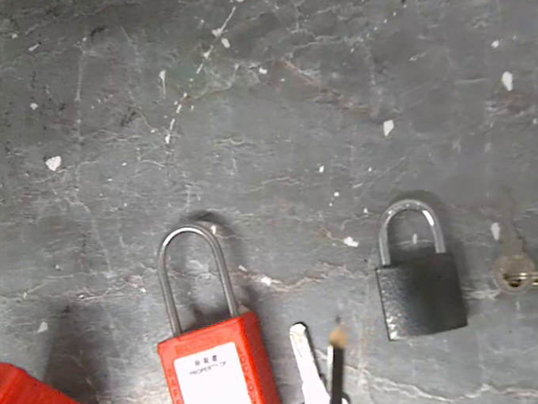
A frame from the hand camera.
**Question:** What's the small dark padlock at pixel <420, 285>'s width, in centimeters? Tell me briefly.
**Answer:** About 3.0 cm across.

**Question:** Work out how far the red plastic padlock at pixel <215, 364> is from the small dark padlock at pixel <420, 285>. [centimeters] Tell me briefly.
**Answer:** Looks like 8.7 cm.

